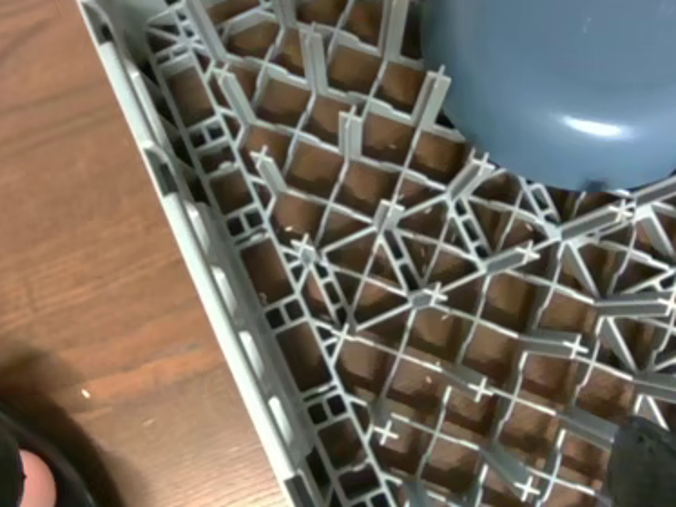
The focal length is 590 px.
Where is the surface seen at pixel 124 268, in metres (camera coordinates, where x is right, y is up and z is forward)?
(-0.150, -0.011, 0.404)

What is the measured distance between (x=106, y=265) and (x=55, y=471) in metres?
0.141

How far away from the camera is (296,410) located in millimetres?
360

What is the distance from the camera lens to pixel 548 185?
39.1 cm

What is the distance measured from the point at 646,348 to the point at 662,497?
33.6cm

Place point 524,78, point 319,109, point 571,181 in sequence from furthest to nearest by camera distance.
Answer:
point 319,109
point 571,181
point 524,78

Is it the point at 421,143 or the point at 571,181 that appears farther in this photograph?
the point at 421,143

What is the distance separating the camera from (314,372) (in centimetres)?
38.3

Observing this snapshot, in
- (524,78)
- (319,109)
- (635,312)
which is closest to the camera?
(524,78)

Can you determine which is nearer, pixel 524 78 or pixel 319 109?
pixel 524 78

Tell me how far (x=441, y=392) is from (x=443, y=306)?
56 mm

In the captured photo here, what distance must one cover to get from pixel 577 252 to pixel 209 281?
0.771ft

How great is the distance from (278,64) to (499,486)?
12.40 inches

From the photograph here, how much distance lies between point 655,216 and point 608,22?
0.142 metres

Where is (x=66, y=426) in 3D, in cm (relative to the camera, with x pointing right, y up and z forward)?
(-18.7, -11.9, 39.4)

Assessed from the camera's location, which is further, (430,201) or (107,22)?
(430,201)

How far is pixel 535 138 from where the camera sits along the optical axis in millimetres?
322

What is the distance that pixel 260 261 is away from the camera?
39.0cm

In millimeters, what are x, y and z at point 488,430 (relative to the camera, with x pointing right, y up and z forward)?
(97, -114, 385)

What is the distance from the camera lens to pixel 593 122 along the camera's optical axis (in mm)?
309

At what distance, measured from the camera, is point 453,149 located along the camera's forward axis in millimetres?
398

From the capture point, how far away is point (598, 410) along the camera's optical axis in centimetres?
38.2

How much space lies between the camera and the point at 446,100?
35.5 centimetres
